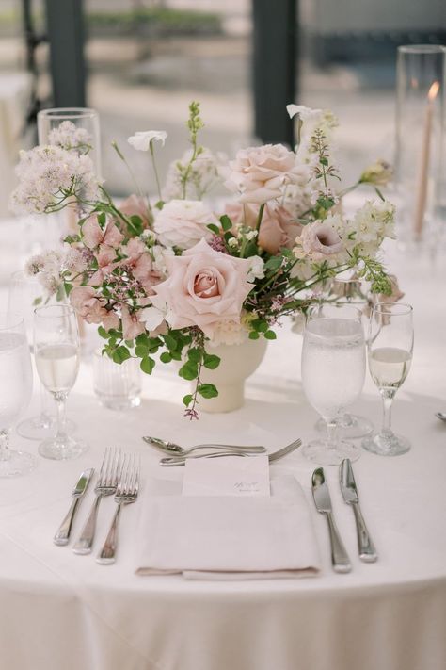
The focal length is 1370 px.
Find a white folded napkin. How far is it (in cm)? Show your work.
Position in the image: (229, 535)
Edge pixels: (138, 537), (313, 533)
Span in the image = √((313 - 138)² + (537 - 533)²) = 175 px
Actual span ≈ 18.8 cm
Depth = focal length · actual span / span in the image = 1370 · 18.8 / 175 = 147.2 cm
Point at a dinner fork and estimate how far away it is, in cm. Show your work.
Position in the image: (120, 499)
Edge pixels: (103, 564), (135, 455)
Span in the image = √((135 - 103)² + (564 - 455)²) = 114 px
Actual span ≈ 13.1 cm
Depth = focal length · actual span / span in the image = 1370 · 13.1 / 114 = 157.4 cm
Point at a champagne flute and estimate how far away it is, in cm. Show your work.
Position in the image: (24, 307)
Edge pixels: (24, 271), (41, 439)
Span in the image = √((41 - 24)² + (439 - 271)²) = 169 px
Actual span ≈ 22.2 cm
Depth = focal length · actual span / span in the image = 1370 · 22.2 / 169 = 180.0 cm
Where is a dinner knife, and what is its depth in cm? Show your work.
Position in the image: (332, 529)
Edge pixels: (315, 470), (343, 571)
Span in the image = √((343 - 315)² + (571 - 470)²) = 105 px
Actual span ≈ 11.7 cm
Depth = focal length · actual span / span in the image = 1370 · 11.7 / 105 = 152.7 cm
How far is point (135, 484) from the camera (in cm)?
159.1
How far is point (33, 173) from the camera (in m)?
1.63
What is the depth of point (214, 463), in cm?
162.9
